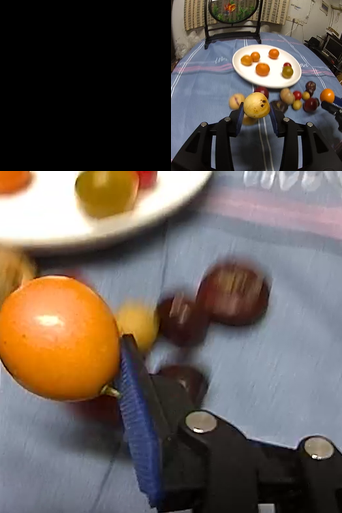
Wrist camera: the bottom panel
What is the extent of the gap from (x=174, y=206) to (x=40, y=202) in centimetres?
10.0

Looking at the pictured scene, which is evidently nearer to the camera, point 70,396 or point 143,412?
point 143,412

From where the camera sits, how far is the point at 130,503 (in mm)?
167

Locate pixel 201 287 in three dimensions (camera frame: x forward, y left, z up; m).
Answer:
(0.224, -0.017, 0.030)

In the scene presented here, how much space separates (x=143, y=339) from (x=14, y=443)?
7.9 centimetres

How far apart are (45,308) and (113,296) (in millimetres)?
125

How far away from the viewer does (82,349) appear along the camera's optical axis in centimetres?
10.5

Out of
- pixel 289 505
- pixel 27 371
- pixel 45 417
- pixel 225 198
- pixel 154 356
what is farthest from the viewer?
pixel 225 198

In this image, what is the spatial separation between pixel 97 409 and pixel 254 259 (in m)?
0.14

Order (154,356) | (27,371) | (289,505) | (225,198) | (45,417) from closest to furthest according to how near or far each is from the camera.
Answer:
(289,505) → (27,371) → (45,417) → (154,356) → (225,198)

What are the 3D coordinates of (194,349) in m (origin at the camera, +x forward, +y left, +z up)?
(0.214, -0.012, -0.004)

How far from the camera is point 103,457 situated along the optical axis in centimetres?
17.6

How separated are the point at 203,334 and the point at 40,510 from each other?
114 mm

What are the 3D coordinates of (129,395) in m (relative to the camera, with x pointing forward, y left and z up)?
(0.104, 0.010, -0.014)

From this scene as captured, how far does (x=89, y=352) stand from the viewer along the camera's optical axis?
10.6 centimetres

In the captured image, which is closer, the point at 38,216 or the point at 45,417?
the point at 45,417

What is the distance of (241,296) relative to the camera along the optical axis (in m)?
0.21

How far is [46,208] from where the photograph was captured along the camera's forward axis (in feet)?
0.83

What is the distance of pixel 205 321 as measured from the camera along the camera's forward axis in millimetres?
205

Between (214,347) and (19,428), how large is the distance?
0.11 metres

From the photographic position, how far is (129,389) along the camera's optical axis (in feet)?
0.33

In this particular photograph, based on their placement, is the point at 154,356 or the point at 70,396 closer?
the point at 70,396

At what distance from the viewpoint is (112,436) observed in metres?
0.18
